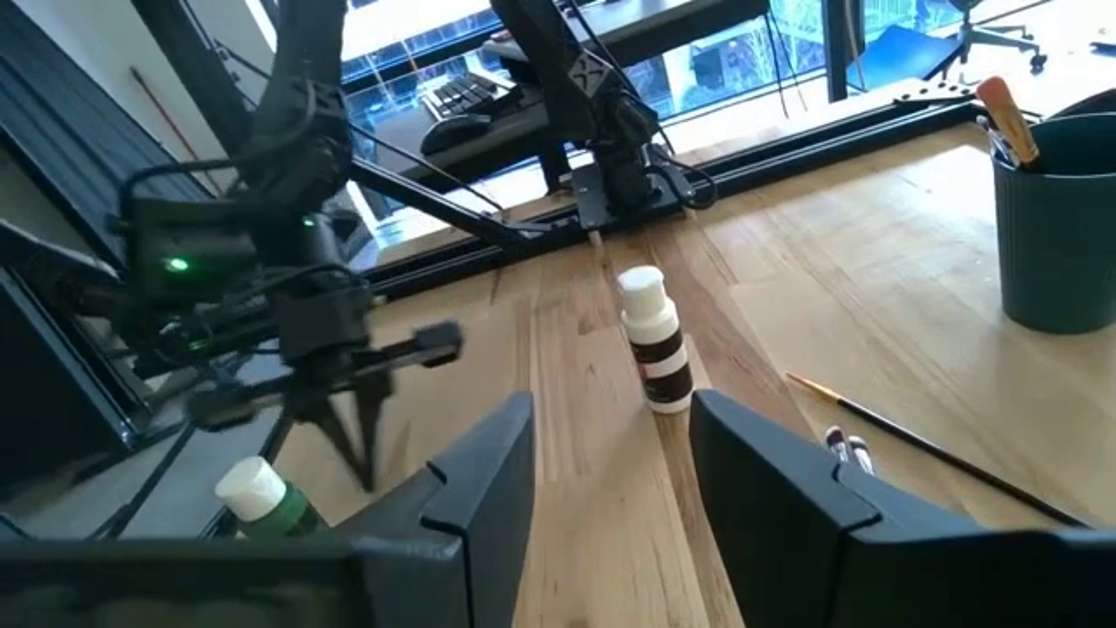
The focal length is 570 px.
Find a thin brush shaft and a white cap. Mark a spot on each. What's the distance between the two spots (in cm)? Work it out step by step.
Thin brush shaft: at (900, 433), depth ≈ 31.0 cm
White cap: at (250, 487), depth ≈ 28.9 cm
Difference in the image plane ≈ 34.9 cm
Depth difference = 31.0 - 28.9 = 2.1 cm
Distance = √(difference in the image plane² + depth difference²) = √(34.9² + 2.1²) = 35.0 cm
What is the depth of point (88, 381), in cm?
218.8
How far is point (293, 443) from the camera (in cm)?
48.3
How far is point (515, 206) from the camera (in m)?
0.789
